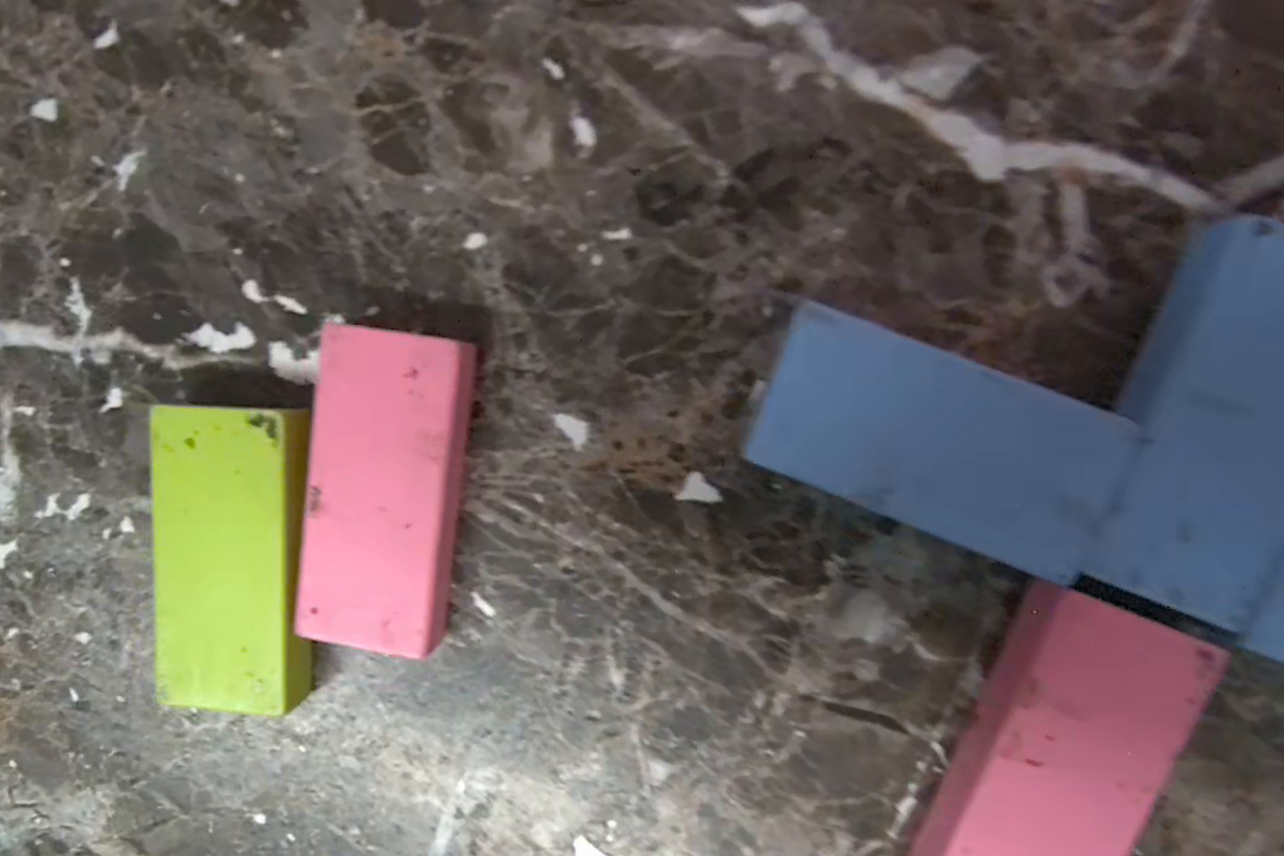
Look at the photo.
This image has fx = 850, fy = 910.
Q1. With columns numbered from the left edge, is the column shift that would bring the pink block near [393, 407] to the centre positive or negative?
A1. positive

Q2. Working rightmost-first in the camera view, which should be grasped before the other, the pink block near [393, 407] or the light blue block near [972, 453]?
A2. the light blue block

Q3. If a grasp were aimed at the exact centre of this view, on which side of the gripper would the light blue block near [972, 453] be, left or right?
A3. right

